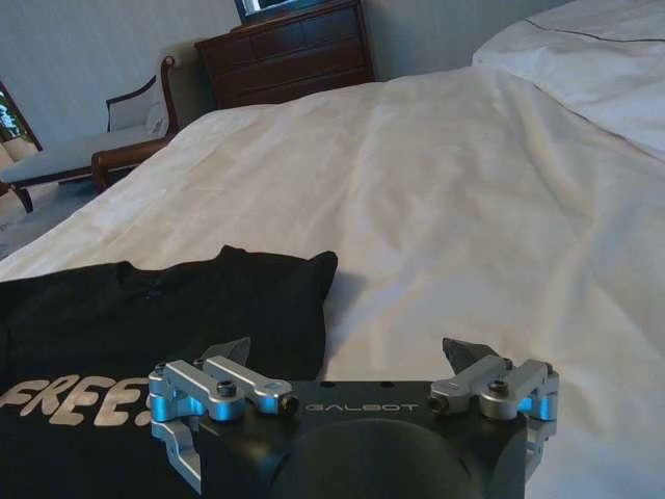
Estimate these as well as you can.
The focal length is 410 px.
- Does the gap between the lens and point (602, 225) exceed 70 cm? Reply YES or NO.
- NO
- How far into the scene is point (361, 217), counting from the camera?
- 0.53 m
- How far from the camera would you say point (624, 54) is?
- 0.63 m
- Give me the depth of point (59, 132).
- 3.73 m
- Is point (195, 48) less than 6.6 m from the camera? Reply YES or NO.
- YES
